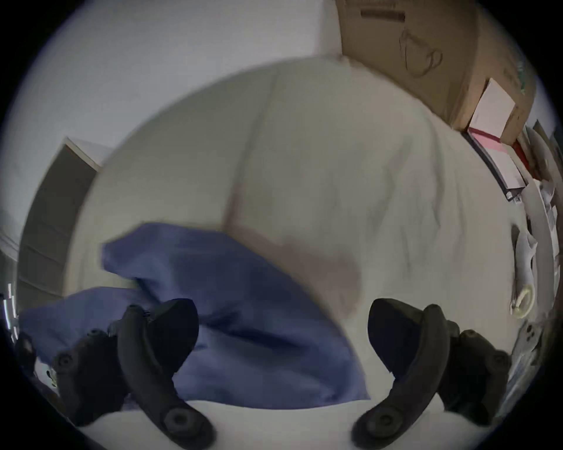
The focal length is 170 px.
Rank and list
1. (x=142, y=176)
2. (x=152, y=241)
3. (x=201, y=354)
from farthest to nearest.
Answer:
(x=142, y=176), (x=152, y=241), (x=201, y=354)

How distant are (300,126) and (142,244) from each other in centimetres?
26.7

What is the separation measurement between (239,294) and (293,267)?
5.1 centimetres

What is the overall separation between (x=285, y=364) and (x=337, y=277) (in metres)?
0.08

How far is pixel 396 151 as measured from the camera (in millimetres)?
157

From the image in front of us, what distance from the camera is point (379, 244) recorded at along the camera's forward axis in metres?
0.12

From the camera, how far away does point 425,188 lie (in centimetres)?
13.2

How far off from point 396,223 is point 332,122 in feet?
0.53

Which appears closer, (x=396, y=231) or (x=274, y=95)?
(x=396, y=231)

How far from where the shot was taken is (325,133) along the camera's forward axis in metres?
0.19

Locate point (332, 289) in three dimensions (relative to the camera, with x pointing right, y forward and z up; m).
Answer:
(0.039, 0.118, -0.049)

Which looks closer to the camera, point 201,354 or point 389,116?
point 201,354

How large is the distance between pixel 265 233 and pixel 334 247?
61mm

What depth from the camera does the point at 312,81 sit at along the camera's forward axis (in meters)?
0.27

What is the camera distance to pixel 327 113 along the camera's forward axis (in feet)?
0.68

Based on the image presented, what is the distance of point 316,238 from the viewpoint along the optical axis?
137mm

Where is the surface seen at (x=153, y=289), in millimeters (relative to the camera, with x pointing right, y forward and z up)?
(-145, 143, -73)

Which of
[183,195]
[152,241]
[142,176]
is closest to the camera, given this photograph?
[152,241]

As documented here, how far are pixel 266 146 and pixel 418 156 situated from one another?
0.642ft

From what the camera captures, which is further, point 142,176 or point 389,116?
point 142,176

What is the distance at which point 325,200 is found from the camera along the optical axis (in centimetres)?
14.9

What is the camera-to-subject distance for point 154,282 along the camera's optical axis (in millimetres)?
146

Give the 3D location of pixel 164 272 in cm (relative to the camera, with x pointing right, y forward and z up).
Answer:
(-12.4, 14.4, -5.0)
